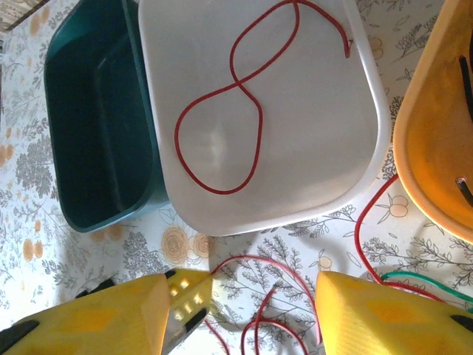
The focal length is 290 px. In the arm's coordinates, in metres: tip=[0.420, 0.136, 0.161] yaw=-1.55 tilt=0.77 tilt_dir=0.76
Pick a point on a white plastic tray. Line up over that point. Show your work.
White plastic tray: pixel (327, 126)
Where the gripper would land: (347, 240)
Gap right in the picture ≈ -0.009 m
Gap up in the picture ≈ 0.087 m
Picture right, in the arm's axes = (cos(yaw), sin(yaw)) = (cos(-1.55), sin(-1.55)) = (0.021, -1.000)
Picture up, in the arm's axes = (-sin(yaw), cos(yaw)) = (1.000, 0.021)
Move = gap right × picture right + gap up × picture up = -0.009 × (0.021, -1.000) + 0.087 × (1.000, 0.021) = (0.087, 0.011) m
Goal = tip + move = (0.420, 0.136) + (0.087, 0.011) = (0.507, 0.147) m
Length of the move = √(0.087² + 0.011²) = 0.088 m
Lined up already (within 0.02 m)? 0.088 ≥ 0.02, so no
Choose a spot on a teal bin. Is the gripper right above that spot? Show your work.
Teal bin: pixel (107, 164)
Where the gripper would land: (347, 240)
Gap right in the picture ≈ -0.287 m
Gap up in the picture ≈ 0.084 m
Picture right, in the arm's axes = (cos(yaw), sin(yaw)) = (cos(-1.55), sin(-1.55)) = (0.021, -1.000)
Picture up, in the arm's axes = (-sin(yaw), cos(yaw)) = (1.000, 0.021)
Move = gap right × picture right + gap up × picture up = -0.287 × (0.021, -1.000) + 0.084 × (1.000, 0.021) = (0.078, 0.289) m
Goal = tip + move = (0.420, 0.136) + (0.078, 0.289) = (0.498, 0.425) m
Length of the move = √(0.078² + 0.289²) = 0.299 m
Lined up (within 0.02 m)? 0.299 ≥ 0.02, so no
